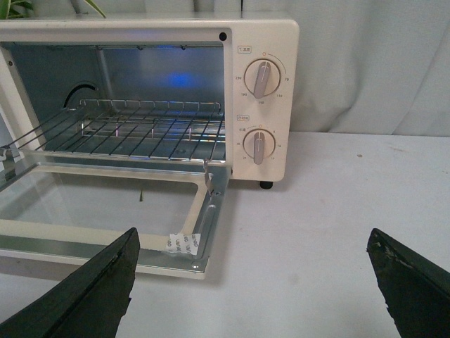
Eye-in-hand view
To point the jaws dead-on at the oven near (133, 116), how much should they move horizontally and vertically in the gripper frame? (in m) It's 0.171 m left and 0.092 m down in the gripper's frame.
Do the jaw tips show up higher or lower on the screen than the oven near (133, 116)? In the picture, the jaw tips appear lower than the oven near (133, 116).
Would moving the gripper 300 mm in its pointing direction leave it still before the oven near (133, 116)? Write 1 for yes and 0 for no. 1
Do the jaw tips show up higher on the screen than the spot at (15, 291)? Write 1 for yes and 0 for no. 1.
